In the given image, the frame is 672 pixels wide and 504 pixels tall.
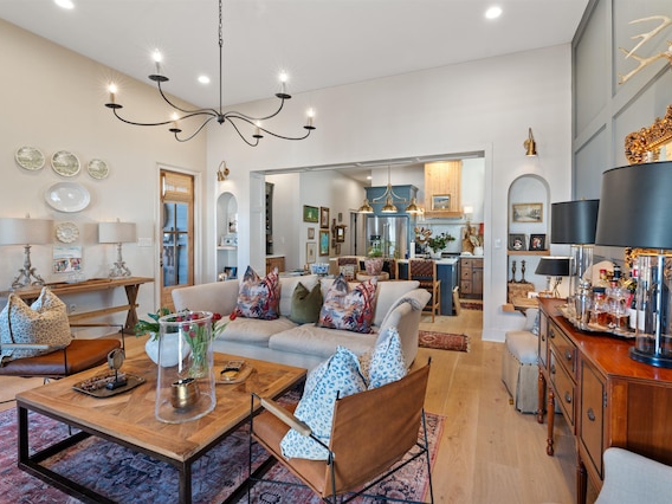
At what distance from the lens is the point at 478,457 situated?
2.12m

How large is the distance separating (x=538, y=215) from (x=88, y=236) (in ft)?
18.8

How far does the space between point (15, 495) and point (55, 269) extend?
3.19 m

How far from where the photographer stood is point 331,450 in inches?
48.4

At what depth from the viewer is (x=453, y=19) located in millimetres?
3739

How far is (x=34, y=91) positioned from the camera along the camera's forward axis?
412 centimetres

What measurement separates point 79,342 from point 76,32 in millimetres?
3472

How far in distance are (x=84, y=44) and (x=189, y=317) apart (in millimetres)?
4249

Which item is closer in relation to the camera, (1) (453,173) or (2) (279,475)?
(2) (279,475)

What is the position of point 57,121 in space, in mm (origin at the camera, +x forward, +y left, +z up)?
(4325, 3290, 1546)

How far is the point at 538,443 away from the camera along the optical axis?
2255mm

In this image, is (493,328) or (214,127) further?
(214,127)

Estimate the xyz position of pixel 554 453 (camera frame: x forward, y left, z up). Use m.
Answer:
(2.14, -1.32, -1.22)

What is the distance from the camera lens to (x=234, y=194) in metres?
6.27

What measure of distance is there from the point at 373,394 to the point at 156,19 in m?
4.33

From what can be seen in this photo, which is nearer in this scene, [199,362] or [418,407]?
[418,407]

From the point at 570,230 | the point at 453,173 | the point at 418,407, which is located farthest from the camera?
the point at 453,173

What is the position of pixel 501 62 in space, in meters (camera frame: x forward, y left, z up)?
(4.45, -2.07, 2.38)

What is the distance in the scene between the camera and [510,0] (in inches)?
135

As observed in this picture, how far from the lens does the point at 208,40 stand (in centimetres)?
416

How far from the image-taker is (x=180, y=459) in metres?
1.43

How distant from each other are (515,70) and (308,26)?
2.57 meters

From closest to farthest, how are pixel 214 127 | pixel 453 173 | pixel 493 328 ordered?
1. pixel 493 328
2. pixel 214 127
3. pixel 453 173
